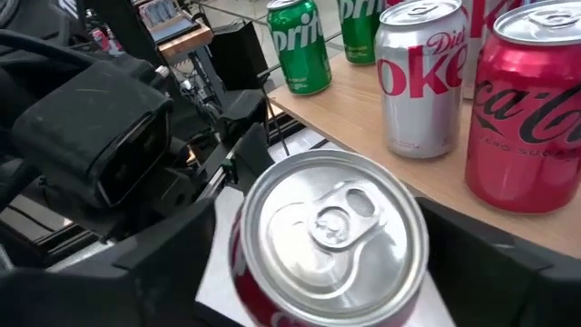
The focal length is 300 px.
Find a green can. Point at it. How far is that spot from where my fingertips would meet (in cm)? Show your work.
Where the fingertips would meet: at (318, 215), depth ≈ 10.9 cm
Green can: at (295, 27), depth ≈ 35.6 cm
Ahead = object depth − fingertip depth = 35.6 − 10.9 = 24.7 cm
Right of the fingertips ≈ -0.3 cm
Down from the fingertips ≈ -18.5 cm
Straight-line distance = √(ahead² + right² + down²) = √(24.7² + (-0.3)² + (-18.5)²) = 30.9 cm
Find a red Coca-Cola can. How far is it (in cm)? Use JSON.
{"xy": [523, 163], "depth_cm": 17.4}
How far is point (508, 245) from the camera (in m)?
0.068
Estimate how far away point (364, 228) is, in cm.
8.5
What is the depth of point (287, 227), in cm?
8.9
